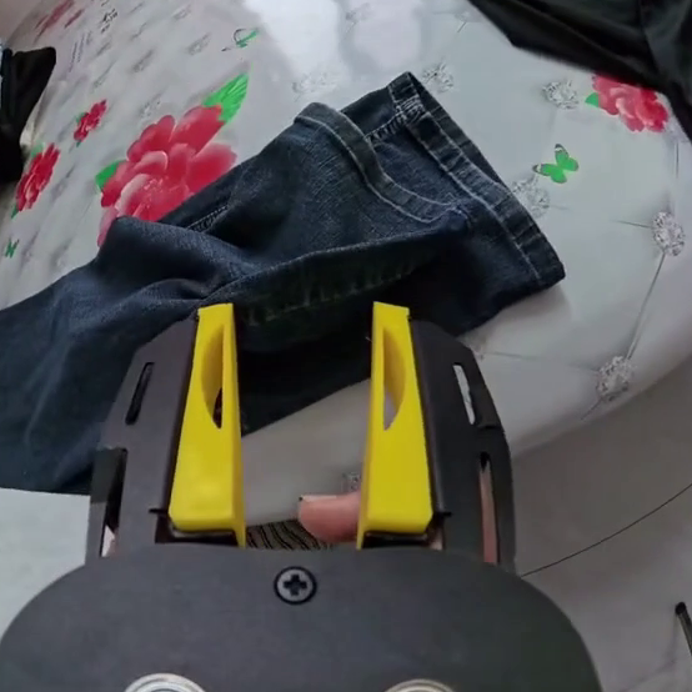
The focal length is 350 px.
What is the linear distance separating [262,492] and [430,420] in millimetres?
198

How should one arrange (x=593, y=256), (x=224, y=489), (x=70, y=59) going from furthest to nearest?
(x=70, y=59) → (x=593, y=256) → (x=224, y=489)

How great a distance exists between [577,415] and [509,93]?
0.245m

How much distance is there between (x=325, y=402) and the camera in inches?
9.39

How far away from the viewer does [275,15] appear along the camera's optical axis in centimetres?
29.2

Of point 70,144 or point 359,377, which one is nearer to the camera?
point 359,377

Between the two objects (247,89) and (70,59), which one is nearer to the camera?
(247,89)

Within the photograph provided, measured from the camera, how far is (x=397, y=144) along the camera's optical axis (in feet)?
0.776

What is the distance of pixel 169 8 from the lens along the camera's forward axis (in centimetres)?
36.0

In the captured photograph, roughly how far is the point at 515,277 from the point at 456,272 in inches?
1.45

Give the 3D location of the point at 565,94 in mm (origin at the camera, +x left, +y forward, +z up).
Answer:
(-192, 214, 196)

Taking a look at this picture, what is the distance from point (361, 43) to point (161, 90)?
25.8 centimetres

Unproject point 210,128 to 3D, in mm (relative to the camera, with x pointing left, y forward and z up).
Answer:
(130, 289, 219)

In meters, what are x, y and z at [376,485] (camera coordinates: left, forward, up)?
(-0.007, 0.069, -0.028)

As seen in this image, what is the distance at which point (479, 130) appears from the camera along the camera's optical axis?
0.228m

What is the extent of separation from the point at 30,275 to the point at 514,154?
22.77 inches

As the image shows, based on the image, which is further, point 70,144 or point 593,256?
point 70,144

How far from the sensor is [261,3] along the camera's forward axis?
30.3 centimetres

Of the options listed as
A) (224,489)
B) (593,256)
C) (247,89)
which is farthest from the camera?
(247,89)

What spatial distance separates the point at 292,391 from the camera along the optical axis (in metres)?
0.235

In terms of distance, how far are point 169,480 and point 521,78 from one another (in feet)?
1.151

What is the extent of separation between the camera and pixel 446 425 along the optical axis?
8.2 cm

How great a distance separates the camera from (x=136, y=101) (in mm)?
332
